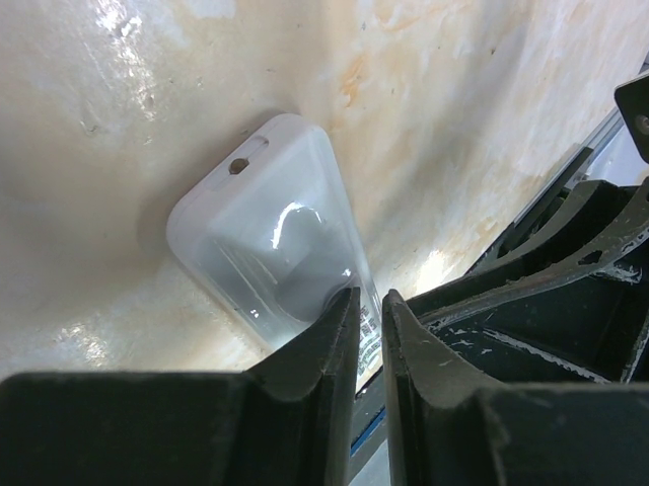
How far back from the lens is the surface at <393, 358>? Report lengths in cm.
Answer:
approx. 8.9 centimeters
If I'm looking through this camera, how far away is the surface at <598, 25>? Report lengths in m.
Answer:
approx. 0.290 meters
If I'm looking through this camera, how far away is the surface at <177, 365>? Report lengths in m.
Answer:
approx. 0.138 meters
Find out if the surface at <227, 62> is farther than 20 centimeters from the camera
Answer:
no
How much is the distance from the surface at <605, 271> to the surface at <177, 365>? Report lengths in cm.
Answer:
approx. 14.4 centimeters
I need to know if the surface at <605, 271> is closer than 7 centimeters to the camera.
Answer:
no
